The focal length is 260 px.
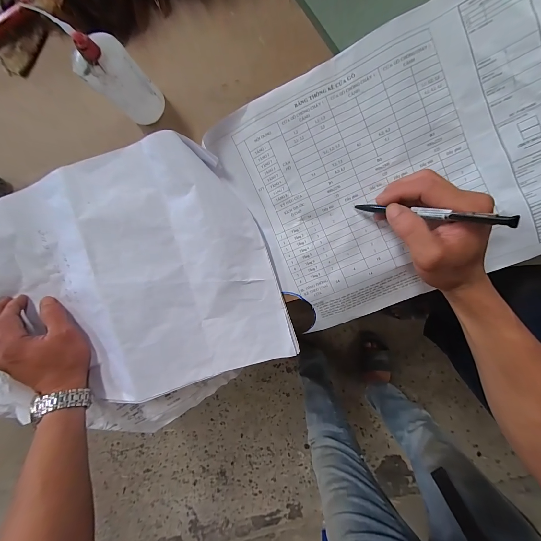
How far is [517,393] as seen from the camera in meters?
0.251

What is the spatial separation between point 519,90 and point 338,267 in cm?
26.0

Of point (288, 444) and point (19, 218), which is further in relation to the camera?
point (288, 444)

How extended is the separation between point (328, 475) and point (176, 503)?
111.3 cm

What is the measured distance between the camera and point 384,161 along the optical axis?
0.944 feet

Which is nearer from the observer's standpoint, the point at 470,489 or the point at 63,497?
the point at 63,497

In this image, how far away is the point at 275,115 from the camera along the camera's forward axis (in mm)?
288

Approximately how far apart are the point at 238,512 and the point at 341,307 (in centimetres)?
145.0

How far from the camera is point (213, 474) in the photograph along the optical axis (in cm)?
126.6

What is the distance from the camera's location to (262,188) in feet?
1.036

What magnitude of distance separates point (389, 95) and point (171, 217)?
0.281 m

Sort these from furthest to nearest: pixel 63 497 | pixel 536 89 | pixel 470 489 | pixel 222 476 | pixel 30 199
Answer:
pixel 222 476
pixel 470 489
pixel 30 199
pixel 63 497
pixel 536 89

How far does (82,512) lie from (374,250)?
417 millimetres

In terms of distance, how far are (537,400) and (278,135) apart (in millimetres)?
374

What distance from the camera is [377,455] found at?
3.645 feet

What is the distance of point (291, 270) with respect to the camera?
31.8 centimetres

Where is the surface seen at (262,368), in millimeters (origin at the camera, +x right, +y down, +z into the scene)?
(-31, 429, 1173)

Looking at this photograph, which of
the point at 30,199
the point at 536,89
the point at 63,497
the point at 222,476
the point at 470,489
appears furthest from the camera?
the point at 222,476

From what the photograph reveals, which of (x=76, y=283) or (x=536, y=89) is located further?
(x=76, y=283)

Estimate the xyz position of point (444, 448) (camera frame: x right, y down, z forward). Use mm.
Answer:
(382, 385, 569)

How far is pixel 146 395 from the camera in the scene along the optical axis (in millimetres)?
342

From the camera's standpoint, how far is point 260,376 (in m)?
1.179

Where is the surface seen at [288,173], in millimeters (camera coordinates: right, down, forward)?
(22, -116, 302)
